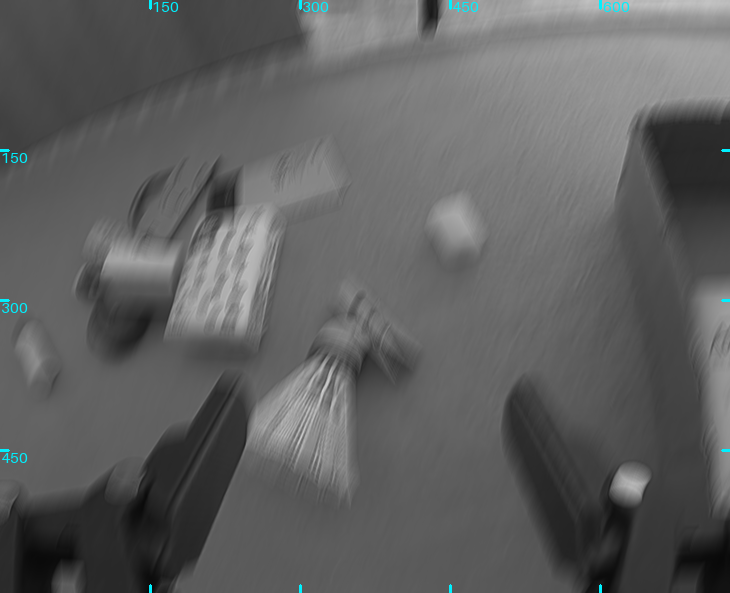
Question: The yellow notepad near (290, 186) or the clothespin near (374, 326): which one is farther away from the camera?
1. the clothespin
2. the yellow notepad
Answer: 2.

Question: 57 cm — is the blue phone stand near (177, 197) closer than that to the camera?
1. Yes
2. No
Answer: 1.

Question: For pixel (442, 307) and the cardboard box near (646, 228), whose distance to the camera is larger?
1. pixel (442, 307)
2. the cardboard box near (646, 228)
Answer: 1.

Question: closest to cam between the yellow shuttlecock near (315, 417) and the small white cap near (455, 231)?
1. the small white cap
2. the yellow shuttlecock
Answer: 2.

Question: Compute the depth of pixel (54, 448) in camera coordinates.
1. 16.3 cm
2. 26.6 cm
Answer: 2.

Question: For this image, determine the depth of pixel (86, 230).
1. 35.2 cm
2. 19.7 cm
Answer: 1.

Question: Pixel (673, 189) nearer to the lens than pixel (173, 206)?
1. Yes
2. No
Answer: 1.

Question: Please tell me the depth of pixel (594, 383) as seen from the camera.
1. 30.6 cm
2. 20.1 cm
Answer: 2.

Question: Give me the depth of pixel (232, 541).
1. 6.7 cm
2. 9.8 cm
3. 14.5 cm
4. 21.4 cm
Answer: 4.

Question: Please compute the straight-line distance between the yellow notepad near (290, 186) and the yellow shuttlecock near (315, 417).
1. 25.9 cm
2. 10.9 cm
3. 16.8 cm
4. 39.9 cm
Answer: 3.

